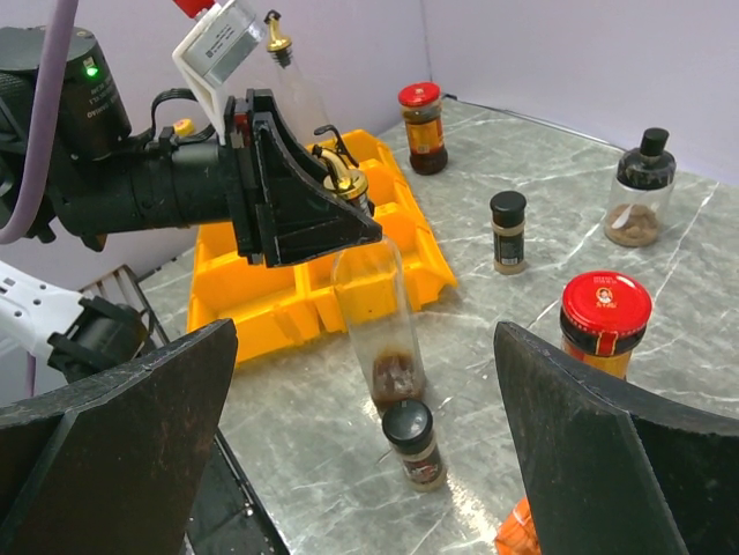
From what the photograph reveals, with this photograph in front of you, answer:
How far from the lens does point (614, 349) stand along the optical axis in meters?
0.358

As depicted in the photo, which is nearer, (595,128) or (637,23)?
(637,23)

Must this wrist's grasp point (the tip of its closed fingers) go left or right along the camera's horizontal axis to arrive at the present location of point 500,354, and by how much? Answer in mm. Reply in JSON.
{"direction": "right", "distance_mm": 43}

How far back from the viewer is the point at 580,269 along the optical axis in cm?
56.3

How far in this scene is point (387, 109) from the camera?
3.124 ft

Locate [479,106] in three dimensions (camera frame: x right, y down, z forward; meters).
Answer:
(0.211, -0.348, 0.937)

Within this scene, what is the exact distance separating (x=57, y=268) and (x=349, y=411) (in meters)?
0.546

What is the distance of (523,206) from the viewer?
0.513 metres

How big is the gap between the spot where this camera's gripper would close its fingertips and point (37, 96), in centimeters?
18.1

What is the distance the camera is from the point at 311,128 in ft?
2.235

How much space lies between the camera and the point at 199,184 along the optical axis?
0.932ft

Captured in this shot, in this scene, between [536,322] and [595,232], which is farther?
[595,232]

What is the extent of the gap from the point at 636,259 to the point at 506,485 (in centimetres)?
32.7

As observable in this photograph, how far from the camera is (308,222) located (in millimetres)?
309

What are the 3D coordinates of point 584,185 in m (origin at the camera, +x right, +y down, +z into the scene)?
(0.307, -0.133, 0.671)

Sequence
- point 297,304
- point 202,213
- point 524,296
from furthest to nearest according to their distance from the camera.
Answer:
point 524,296, point 297,304, point 202,213

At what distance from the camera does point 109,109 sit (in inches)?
9.83

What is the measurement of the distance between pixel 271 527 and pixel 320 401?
0.133m

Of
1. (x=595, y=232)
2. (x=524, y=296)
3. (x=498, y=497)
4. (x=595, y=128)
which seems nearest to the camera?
(x=498, y=497)

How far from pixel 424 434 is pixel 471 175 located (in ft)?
1.665

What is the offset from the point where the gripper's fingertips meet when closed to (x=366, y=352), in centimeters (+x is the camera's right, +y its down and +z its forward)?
(-0.5, 5.1, 26.2)

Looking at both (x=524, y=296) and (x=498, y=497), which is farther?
(x=524, y=296)

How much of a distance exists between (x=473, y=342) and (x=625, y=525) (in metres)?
0.459

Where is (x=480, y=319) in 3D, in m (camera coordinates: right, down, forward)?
(0.123, 0.053, 0.542)

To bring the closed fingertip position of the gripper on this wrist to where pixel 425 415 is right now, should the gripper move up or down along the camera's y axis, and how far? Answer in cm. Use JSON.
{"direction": "down", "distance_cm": 9.2}

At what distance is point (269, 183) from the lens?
284 mm

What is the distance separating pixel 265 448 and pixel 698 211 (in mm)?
615
